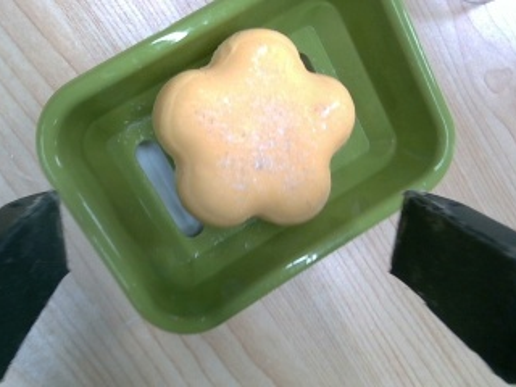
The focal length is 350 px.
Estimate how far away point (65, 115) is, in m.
0.102
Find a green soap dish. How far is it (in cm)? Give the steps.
Position in the image: (78, 162)
Edges: (89, 238), (413, 31)
Apparent size = sqrt((413 - 89)**2 + (238 - 31)**2) = 384 px
Real size ~ 11.8 cm
Distance = focal length * real size / apparent size = 350 * 11.8 / 384 = 10.8 cm
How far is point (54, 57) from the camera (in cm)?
13.3
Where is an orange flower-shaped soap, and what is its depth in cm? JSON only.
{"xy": [255, 128], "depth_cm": 8.8}
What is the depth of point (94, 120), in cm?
12.0
